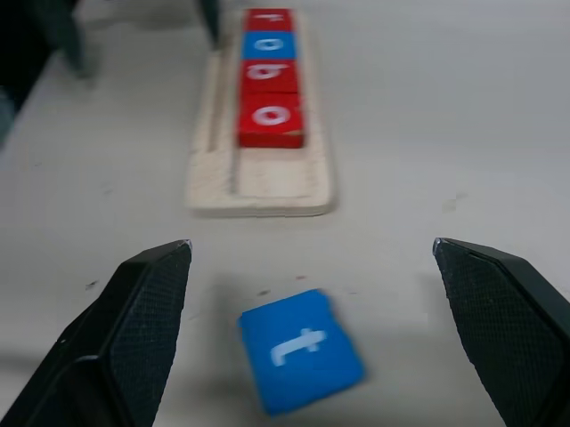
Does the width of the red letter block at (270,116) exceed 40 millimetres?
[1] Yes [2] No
2
